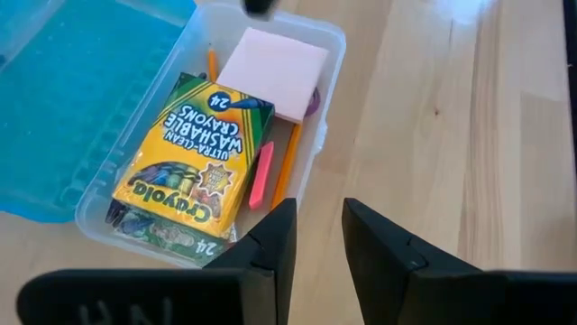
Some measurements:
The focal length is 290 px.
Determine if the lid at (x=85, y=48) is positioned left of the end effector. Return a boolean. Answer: True
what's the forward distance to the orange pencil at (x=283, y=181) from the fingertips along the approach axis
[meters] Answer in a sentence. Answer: Measured along the approach axis, the fingertips are short of the orange pencil at (x=283, y=181) by 0.109 meters.
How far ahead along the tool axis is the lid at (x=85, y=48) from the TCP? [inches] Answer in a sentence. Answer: Ignoring sideways offset, the lid at (x=85, y=48) is ahead of the fingertips along the tool axis by 7.3 inches.
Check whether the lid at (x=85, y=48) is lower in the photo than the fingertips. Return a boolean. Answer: False.
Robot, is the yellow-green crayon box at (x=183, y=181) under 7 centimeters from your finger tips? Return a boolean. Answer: False
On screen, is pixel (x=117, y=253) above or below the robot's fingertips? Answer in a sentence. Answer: Pixel (x=117, y=253) appears below the robot's fingertips in the photo.
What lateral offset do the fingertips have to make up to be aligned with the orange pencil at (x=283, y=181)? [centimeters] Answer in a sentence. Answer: Lining my fingers up with the orange pencil at (x=283, y=181) takes a sideways move of 1.6 centimeters to the left.
